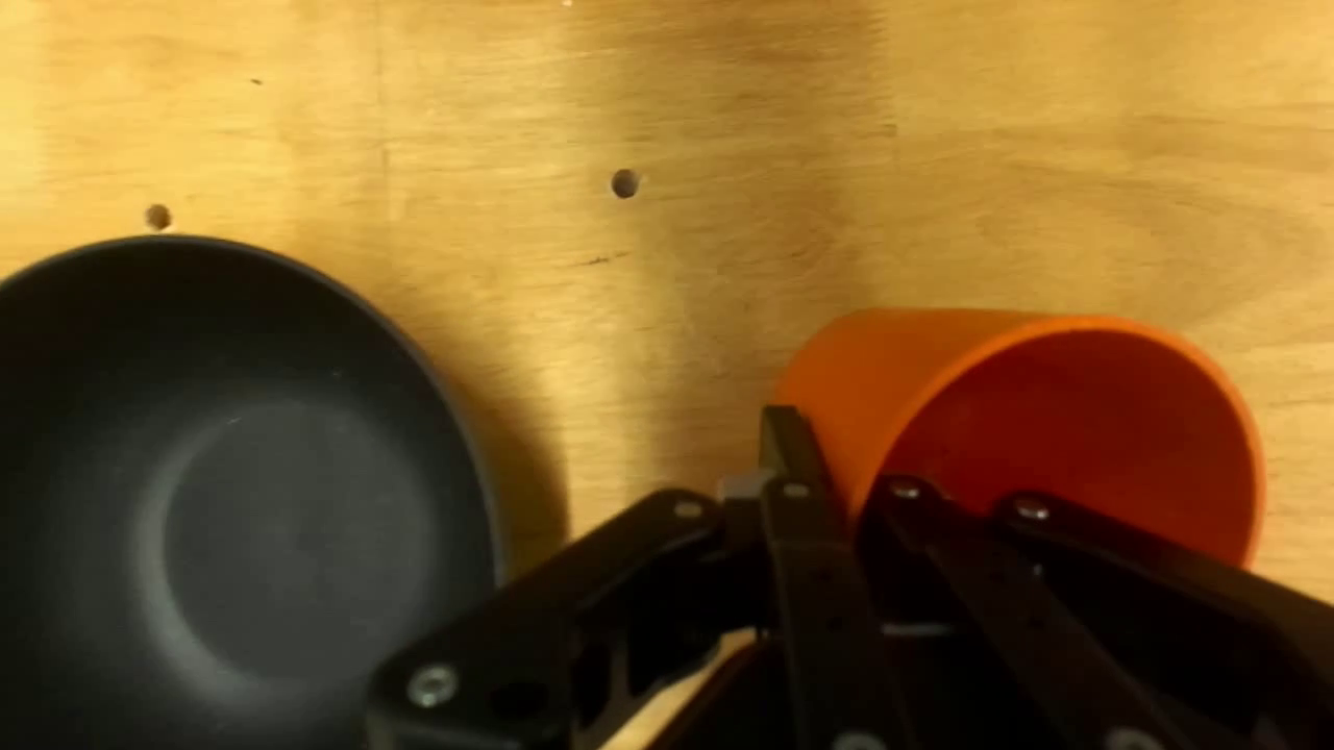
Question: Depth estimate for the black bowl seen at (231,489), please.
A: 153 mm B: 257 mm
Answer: B

